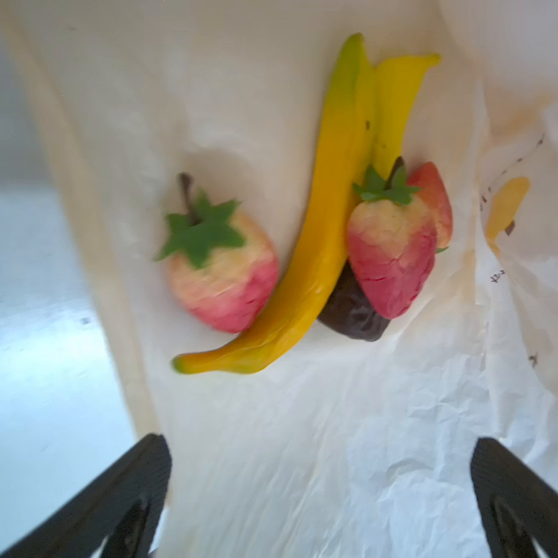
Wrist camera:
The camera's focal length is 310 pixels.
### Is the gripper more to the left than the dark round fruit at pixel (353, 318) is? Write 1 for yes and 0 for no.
1

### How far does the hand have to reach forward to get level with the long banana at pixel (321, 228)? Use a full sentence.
The approach depth from the fingertips to the long banana at pixel (321, 228) is about 123 millimeters.

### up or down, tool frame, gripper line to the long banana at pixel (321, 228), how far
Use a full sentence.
The tool-frame vertical offset from the gripper line to the long banana at pixel (321, 228) comes out to 26 millimeters up.

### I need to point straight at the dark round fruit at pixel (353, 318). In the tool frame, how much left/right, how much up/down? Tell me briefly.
Move 21 millimeters right and 29 millimeters down.

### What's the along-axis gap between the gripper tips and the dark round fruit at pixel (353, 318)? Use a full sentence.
The dark round fruit at pixel (353, 318) lies ahead of the gripper tips, along the gripper axis, by 112 millimeters.

